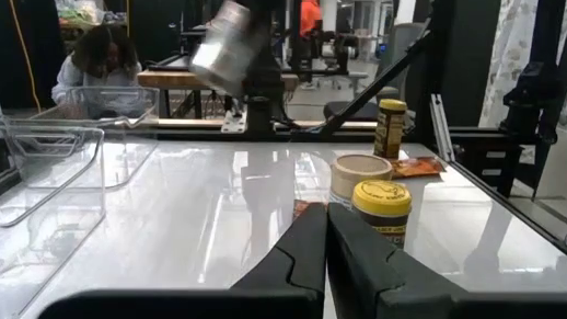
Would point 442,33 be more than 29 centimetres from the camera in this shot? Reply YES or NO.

YES

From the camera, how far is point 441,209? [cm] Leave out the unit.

48.9

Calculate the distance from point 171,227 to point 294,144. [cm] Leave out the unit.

36.6

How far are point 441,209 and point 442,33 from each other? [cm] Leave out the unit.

40.0

